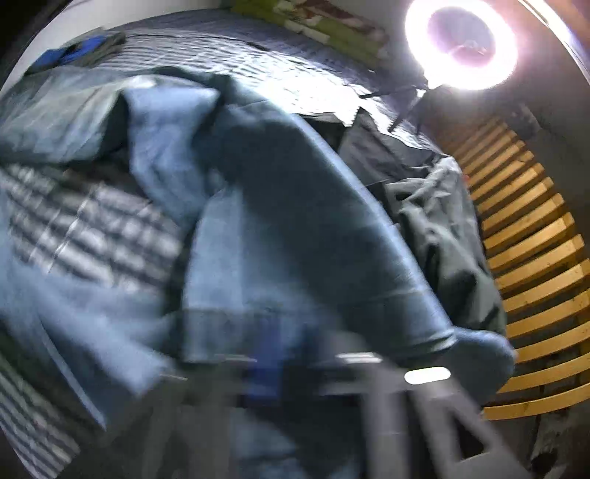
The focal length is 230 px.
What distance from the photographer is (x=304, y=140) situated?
0.494ft

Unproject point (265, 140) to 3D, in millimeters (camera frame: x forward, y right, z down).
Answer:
(167, -24, -92)

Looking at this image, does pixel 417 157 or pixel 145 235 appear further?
pixel 417 157

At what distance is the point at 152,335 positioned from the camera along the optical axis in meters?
0.117

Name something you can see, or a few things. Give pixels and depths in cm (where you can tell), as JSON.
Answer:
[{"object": "striped cloth", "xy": [92, 228]}, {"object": "ring light", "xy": [461, 44]}, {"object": "quilted bedspread", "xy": [229, 48]}, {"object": "grey-green garment", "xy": [443, 228], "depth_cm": 18.1}, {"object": "dark denim trouser leg", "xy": [313, 221]}]

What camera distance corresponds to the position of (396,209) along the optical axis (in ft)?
0.554

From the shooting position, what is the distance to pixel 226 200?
168 mm

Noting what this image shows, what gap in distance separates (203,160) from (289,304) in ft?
0.519

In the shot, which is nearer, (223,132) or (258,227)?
(258,227)

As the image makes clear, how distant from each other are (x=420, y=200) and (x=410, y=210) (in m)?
0.039

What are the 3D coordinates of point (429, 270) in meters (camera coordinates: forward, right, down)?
(0.149, 0.098, 0.011)

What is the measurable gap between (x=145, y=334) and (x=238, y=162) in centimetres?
15.0

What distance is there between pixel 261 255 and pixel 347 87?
571 millimetres

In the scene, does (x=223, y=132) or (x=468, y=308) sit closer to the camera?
(x=468, y=308)

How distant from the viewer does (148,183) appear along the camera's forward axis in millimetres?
171

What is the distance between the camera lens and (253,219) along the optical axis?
15.8 cm

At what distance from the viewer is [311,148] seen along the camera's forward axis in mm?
148

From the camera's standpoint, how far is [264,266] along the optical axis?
5.55 inches
